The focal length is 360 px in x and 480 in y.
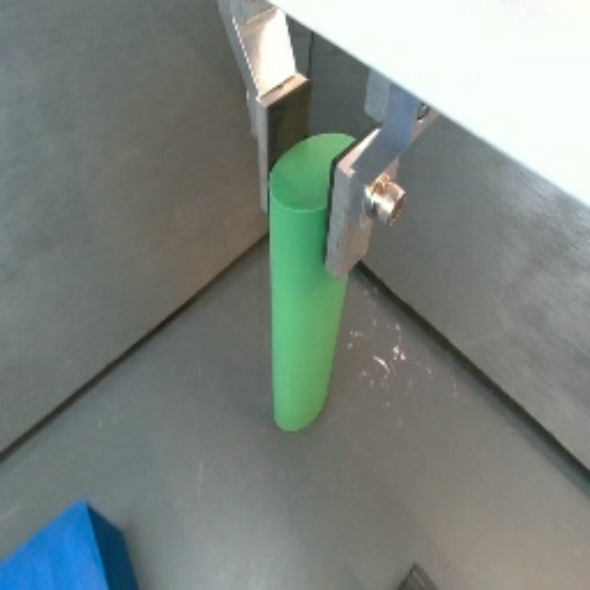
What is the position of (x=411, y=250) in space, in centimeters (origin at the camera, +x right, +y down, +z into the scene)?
(9.7, -2.8, 28.3)

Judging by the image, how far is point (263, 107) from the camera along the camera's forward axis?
0.430ft

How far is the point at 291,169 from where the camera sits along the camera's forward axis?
144 millimetres

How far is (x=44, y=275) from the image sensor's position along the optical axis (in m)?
0.240

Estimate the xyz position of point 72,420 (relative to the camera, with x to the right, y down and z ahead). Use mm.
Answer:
(-150, 64, 248)

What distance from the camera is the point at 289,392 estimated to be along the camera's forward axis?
221 mm

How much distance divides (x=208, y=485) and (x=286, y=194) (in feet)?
0.513

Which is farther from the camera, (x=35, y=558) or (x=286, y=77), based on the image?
(x=35, y=558)

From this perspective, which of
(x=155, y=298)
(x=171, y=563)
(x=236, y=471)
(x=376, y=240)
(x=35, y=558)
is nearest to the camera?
(x=35, y=558)

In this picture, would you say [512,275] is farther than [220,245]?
No

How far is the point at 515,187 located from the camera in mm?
248

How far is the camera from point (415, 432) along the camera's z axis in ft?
0.800

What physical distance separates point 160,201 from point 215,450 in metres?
0.146

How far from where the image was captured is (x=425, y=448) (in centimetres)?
23.9

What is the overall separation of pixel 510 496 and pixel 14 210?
0.344 m

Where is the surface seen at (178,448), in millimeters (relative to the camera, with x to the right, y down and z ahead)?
(-73, 75, 239)

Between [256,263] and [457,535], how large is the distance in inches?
8.24

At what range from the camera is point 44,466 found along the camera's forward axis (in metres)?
0.233

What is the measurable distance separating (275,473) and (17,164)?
8.81 inches

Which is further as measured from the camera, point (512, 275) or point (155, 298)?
point (155, 298)

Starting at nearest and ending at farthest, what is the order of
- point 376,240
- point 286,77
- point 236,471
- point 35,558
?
1. point 286,77
2. point 35,558
3. point 236,471
4. point 376,240

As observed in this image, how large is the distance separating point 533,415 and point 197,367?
0.763 feet

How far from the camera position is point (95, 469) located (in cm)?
23.3
